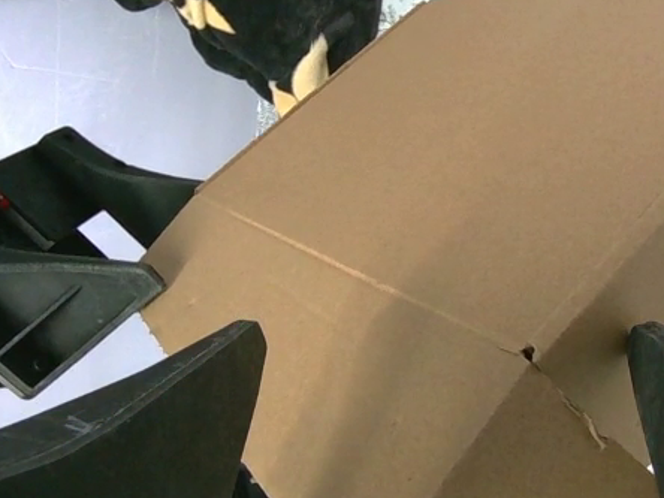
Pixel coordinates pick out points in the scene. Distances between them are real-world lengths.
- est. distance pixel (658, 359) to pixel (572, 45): 139 mm.
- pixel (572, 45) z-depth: 218 mm.
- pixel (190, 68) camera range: 841 mm.
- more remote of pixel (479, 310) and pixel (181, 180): Pixel (181, 180).
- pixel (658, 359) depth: 117 mm.
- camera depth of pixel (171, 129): 850 mm.
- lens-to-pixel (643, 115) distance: 166 mm.
